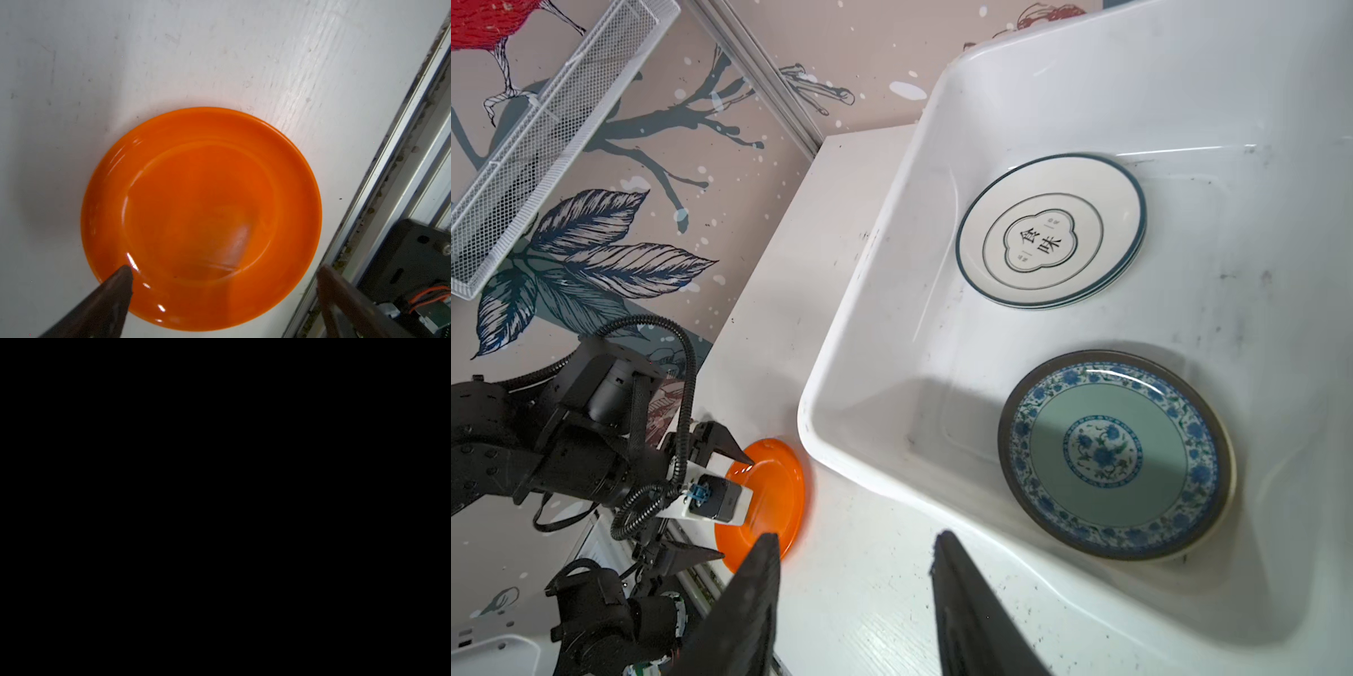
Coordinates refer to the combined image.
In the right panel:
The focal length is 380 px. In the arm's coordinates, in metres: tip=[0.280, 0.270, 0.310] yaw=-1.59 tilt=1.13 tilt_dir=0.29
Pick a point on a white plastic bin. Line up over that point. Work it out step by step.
White plastic bin: pixel (861, 281)
Going straight down, the gripper lands at: (1051, 578)
Offset right in the image: about -0.082 m
Offset up in the image: about 0.219 m
Image right, in the arm's axes = (cos(yaw), sin(yaw)) = (cos(-1.59), sin(-1.59)) = (-0.019, -1.000)
Image up, in the arm's axes = (-sin(yaw), cos(yaw)) = (1.000, -0.019)
Move = offset right * image right + offset up * image up = -0.082 * (-0.019, -1.000) + 0.219 * (1.000, -0.019) = (0.221, 0.078) m
New position = tip + move = (0.280, 0.270) + (0.221, 0.078) = (0.501, 0.348) m
Distance to move = sqrt(0.221^2 + 0.078^2) = 0.234 m
Lined up before moving (within 0.02 m)? 0.234 >= 0.02, so no
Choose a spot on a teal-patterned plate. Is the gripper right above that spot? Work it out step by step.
Teal-patterned plate: pixel (1115, 454)
Going straight down, the gripper lands at: (1051, 578)
Offset right in the image: about 0.070 m
Offset up in the image: about 0.077 m
Image right, in the arm's axes = (cos(yaw), sin(yaw)) = (cos(-1.59), sin(-1.59)) = (-0.019, -1.000)
Image up, in the arm's axes = (-sin(yaw), cos(yaw)) = (1.000, -0.019)
Move = offset right * image right + offset up * image up = 0.070 * (-0.019, -1.000) + 0.077 * (1.000, -0.019) = (0.076, -0.071) m
New position = tip + move = (0.280, 0.270) + (0.076, -0.071) = (0.356, 0.199) m
Distance to move = sqrt(0.076^2 + (-0.071)^2) = 0.104 m
Lined up (within 0.02 m)? 0.104 >= 0.02, so no
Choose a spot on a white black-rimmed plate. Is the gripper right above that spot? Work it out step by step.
White black-rimmed plate: pixel (1051, 230)
Going straight down, the gripper lands at: (1051, 578)
Offset right in the image: about 0.083 m
Offset up in the image: about 0.298 m
Image right, in the arm's axes = (cos(yaw), sin(yaw)) = (cos(-1.59), sin(-1.59)) = (-0.019, -1.000)
Image up, in the arm's axes = (-sin(yaw), cos(yaw)) = (1.000, -0.019)
Move = offset right * image right + offset up * image up = 0.083 * (-0.019, -1.000) + 0.298 * (1.000, -0.019) = (0.296, -0.089) m
New position = tip + move = (0.280, 0.270) + (0.296, -0.089) = (0.576, 0.181) m
Distance to move = sqrt(0.296^2 + (-0.089)^2) = 0.309 m
Lined up (within 0.02 m)? 0.309 >= 0.02, so no
